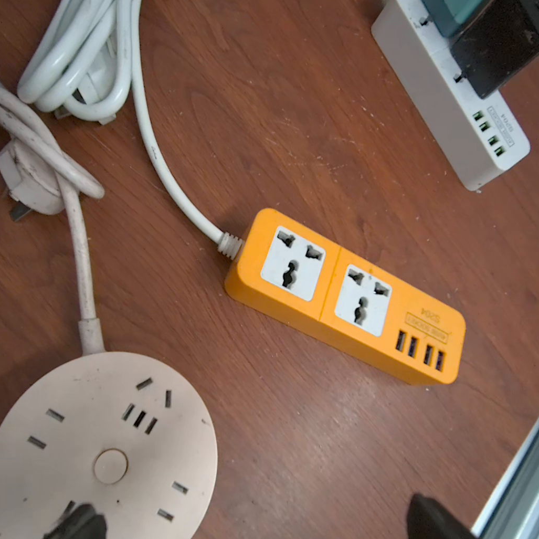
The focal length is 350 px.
Suppose the white power strip near 450,91 is rotated so it points at the orange power strip near 345,295. Does it then point right or left in the camera's view?
left
If you numbered the orange power strip near 345,295 and the white power strip near 450,91 from right to left, which would get number 1: the white power strip near 450,91 or the orange power strip near 345,295?
the white power strip
